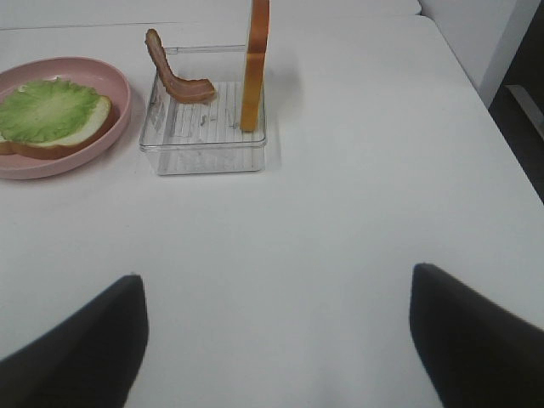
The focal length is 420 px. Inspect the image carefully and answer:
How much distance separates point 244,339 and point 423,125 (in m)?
0.335

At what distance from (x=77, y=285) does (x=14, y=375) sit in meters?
0.347

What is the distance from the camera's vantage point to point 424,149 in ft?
1.624

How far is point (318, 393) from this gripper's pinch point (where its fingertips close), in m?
0.241

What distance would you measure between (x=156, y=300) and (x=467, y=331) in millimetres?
327

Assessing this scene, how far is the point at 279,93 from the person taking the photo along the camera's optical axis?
0.567m

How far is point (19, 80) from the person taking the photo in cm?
56.3

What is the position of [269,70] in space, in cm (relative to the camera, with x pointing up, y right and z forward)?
(16.6, -0.5, 60.0)

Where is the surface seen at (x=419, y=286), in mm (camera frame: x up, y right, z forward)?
(-26, 39, 113)

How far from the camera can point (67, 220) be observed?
0.436 meters

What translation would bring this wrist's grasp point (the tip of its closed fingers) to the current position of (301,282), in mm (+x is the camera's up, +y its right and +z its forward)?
(-54, 26, 265)

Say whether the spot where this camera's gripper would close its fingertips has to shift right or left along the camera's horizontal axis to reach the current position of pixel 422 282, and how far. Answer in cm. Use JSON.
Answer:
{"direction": "right", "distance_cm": 3.9}

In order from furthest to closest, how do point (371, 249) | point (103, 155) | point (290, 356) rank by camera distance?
point (103, 155), point (371, 249), point (290, 356)

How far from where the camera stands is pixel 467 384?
92 millimetres

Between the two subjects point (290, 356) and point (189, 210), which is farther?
point (189, 210)

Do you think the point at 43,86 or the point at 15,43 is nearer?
the point at 43,86

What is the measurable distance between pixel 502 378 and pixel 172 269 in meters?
0.348

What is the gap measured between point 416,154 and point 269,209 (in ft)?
0.606

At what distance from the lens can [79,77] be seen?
575mm

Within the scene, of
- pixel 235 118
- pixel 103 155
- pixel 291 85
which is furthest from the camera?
pixel 291 85

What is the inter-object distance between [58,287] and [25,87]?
0.285 meters

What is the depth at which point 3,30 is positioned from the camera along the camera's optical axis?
2.228 ft

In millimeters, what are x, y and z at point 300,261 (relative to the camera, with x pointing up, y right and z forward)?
(-68, 27, 400)

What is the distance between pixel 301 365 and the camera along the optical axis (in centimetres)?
33.8

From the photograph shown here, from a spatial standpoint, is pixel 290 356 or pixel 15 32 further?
pixel 15 32

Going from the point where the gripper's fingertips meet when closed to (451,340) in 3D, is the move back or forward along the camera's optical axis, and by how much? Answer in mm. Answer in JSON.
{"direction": "back", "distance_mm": 23}

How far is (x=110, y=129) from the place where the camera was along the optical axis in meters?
0.508
